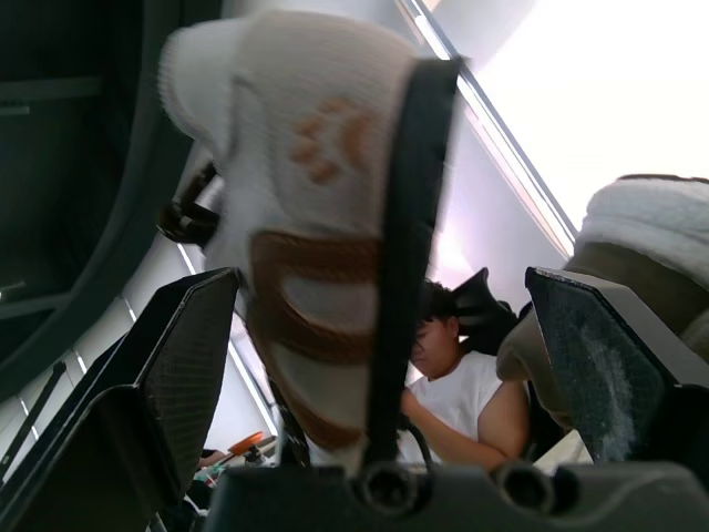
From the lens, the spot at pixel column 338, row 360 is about 10.1 centimetres away.
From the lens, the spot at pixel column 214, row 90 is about 9.5 centimetres away.
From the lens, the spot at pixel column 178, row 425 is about 7.2 centimetres away.
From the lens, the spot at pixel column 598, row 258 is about 17.2 centimetres away.
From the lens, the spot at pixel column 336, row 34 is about 8.5 centimetres away.
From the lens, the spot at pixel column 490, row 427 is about 93.8 centimetres away.
